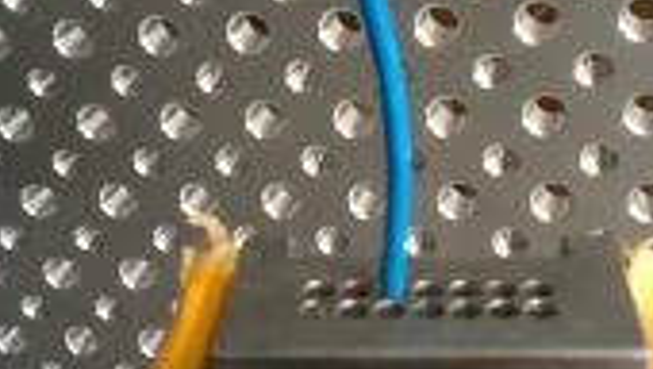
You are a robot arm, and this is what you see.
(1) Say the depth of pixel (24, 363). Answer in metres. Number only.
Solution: 0.305
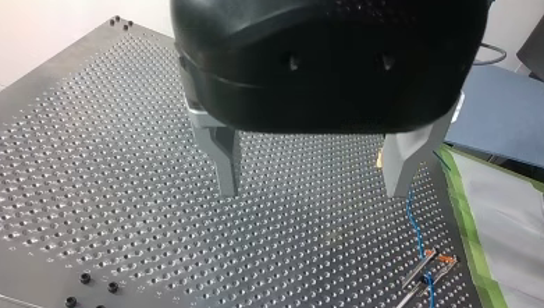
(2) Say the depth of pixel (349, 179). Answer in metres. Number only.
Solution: 0.783
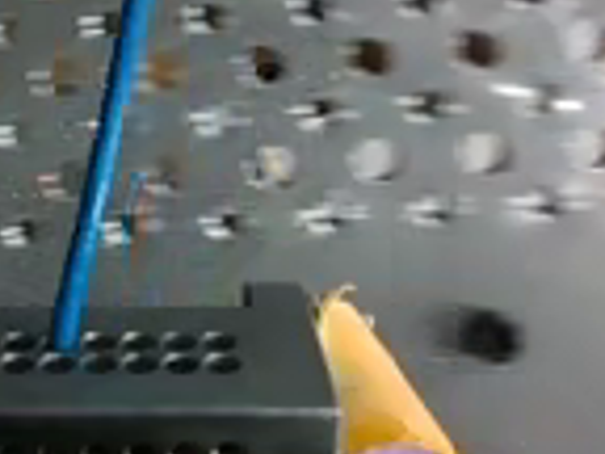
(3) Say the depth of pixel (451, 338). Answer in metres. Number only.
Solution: 0.253
